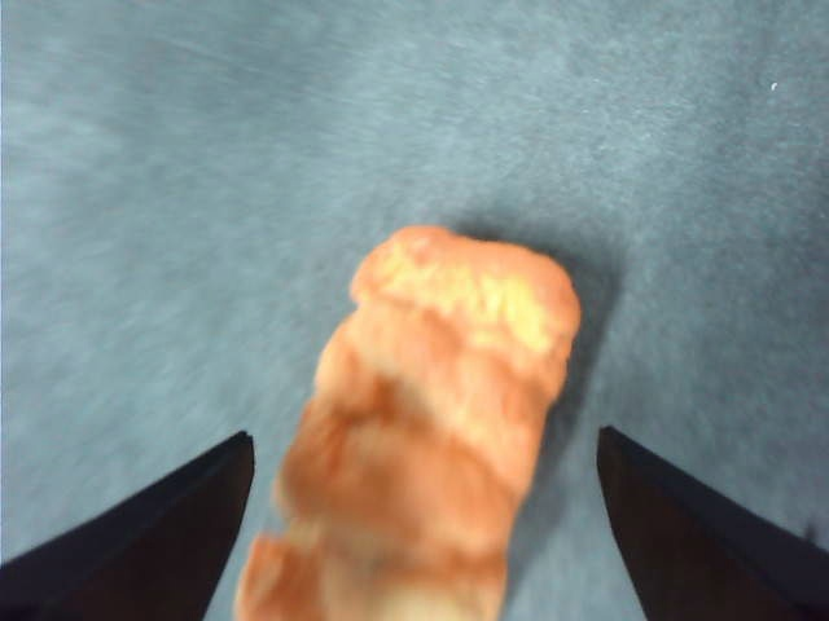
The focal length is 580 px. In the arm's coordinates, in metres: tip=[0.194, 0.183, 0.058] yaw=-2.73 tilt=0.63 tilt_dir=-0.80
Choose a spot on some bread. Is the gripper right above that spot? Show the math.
Bread: pixel (404, 479)
Where the gripper would land: (430, 448)
Offset right in the picture ≈ -0.005 m
Offset up in the picture ≈ -0.007 m
Picture right, in the arm's axes = (cos(yaw), sin(yaw)) = (cos(-2.73), sin(-2.73)) = (-0.916, -0.400)
Picture up, in the arm's axes = (-sin(yaw), cos(yaw)) = (0.400, -0.916)
Move = offset right * picture right + offset up * picture up = -0.005 * (-0.916, -0.400) + (-0.007) * (0.400, -0.916) = (0.002, 0.008) m
New position = tip + move = (0.194, 0.183) + (0.002, 0.008) = (0.196, 0.191) m
Distance to move = sqrt(0.002^2 + 0.008^2) = 0.008 m
Lined up (within 0.02 m)? 0.008 < 0.02, so yes
